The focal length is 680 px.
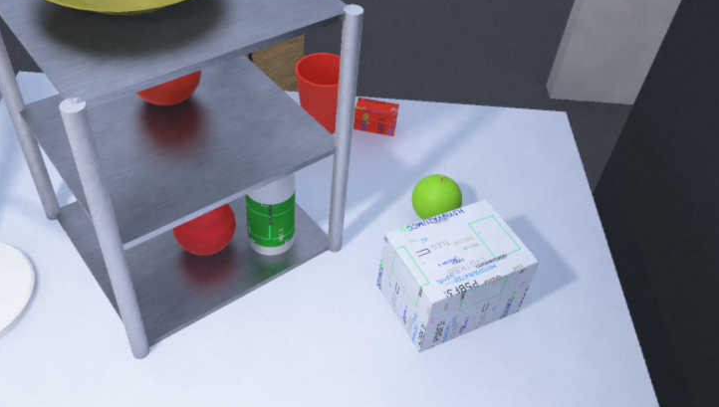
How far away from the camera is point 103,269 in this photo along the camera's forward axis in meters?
0.794

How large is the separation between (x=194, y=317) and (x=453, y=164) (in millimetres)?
434

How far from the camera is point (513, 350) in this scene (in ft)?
2.528

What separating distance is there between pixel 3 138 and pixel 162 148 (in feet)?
1.249

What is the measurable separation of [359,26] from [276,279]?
0.335 metres

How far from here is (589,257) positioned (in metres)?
0.878

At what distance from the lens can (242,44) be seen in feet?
1.847

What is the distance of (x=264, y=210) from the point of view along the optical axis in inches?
30.36

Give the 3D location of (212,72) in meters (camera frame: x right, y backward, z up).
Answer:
(-0.176, -0.806, 0.158)

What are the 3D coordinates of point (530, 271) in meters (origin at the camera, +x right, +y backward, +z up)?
(0.188, -0.746, -0.074)

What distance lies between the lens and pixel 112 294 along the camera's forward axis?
77.1 cm

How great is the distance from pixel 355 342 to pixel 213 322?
0.161 meters

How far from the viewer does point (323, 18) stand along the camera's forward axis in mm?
601

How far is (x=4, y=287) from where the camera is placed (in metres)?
0.758

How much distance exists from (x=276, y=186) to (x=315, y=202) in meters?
0.160

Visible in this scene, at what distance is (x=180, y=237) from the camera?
0.782m

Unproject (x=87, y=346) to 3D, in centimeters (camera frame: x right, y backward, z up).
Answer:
(-29.4, -73.1, -15.5)
